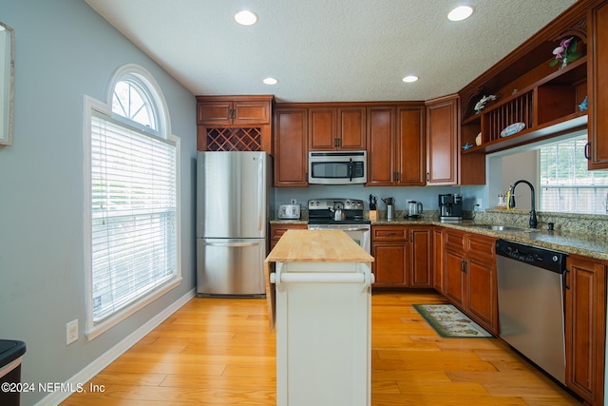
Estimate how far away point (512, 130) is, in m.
2.509
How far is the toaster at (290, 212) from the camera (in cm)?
376.0
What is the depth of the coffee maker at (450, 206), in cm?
345.1
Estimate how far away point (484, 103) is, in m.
3.021
